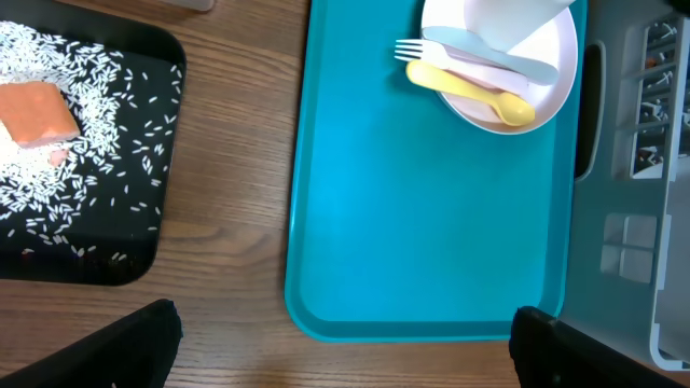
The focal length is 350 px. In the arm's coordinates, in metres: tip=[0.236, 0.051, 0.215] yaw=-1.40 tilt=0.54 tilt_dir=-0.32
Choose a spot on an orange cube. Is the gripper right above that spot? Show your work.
Orange cube: at (38, 112)
Going straight down, the gripper lands at: (276, 234)
Offset right in the image ≈ -0.167 m
Offset up in the image ≈ 0.091 m
Image right, in the arm's axes = (cos(yaw), sin(yaw)) = (cos(-1.40), sin(-1.40)) = (0.170, -0.985)
Image up, in the arm's axes = (-sin(yaw), cos(yaw)) = (0.985, 0.170)
Move = offset right * image right + offset up * image up = -0.167 * (0.170, -0.985) + 0.091 * (0.985, 0.170) = (0.061, 0.180) m
Goal = tip + move = (0.236, 0.051) + (0.061, 0.180) = (0.297, 0.231) m
Length of the move = sqrt(0.061^2 + 0.180^2) = 0.190 m
Lined up (within 0.02 m)? 0.190 >= 0.02, so no
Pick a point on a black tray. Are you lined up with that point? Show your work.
Black tray: at (152, 231)
Going straight down, the gripper lands at: (276, 234)
Offset right in the image ≈ -0.100 m
Offset up in the image ≈ 0.005 m
Image right, in the arm's axes = (cos(yaw), sin(yaw)) = (cos(-1.40), sin(-1.40)) = (0.170, -0.985)
Image up, in the arm's axes = (-sin(yaw), cos(yaw)) = (0.985, 0.170)
Move = offset right * image right + offset up * image up = -0.100 * (0.170, -0.985) + 0.005 * (0.985, 0.170) = (-0.012, 0.099) m
Goal = tip + move = (0.236, 0.051) + (-0.012, 0.099) = (0.224, 0.150) m
Length of the move = sqrt((-0.012)^2 + 0.099^2) = 0.100 m
Lined up (within 0.02 m)? 0.100 >= 0.02, so no
